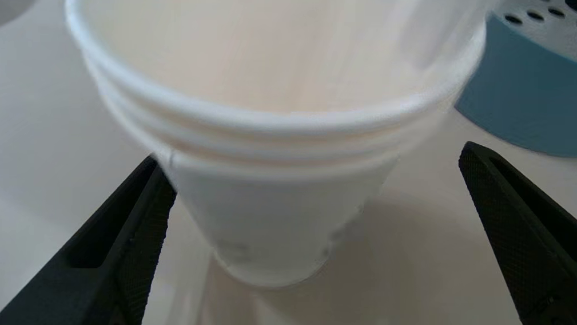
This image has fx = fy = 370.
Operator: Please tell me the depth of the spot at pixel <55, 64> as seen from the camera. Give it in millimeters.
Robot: Close to 230 mm.
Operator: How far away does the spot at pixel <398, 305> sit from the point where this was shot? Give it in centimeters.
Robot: The camera is 15.1 cm from the spot at pixel <398, 305>.
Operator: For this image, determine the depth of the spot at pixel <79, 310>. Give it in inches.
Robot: That's 2.6 in.
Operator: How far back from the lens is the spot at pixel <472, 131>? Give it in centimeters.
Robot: About 20.8 cm from the camera.
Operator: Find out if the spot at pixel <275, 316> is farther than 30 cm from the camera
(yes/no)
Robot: no
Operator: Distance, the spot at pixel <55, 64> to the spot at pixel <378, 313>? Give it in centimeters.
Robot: Roughly 23.2 cm in a straight line.
